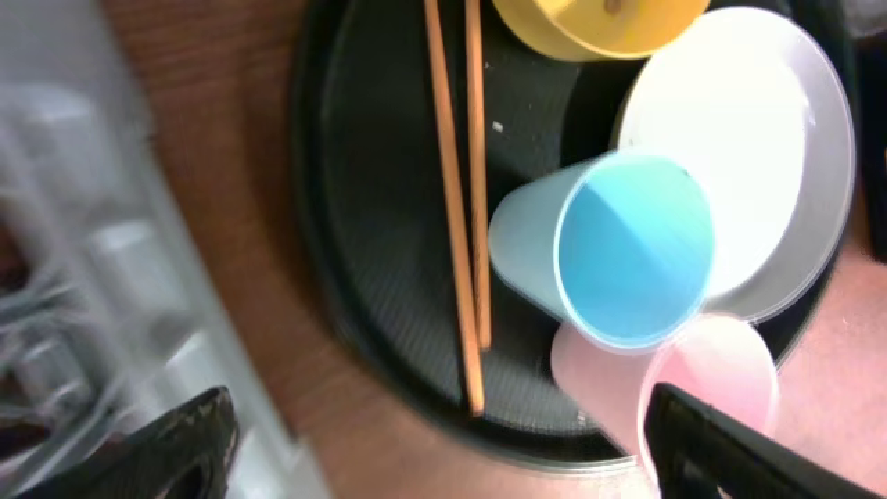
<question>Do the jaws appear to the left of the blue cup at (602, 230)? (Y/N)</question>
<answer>Y</answer>
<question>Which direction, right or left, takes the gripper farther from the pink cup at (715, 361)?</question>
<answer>Left</answer>
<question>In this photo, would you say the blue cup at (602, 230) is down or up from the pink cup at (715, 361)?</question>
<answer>Up</answer>
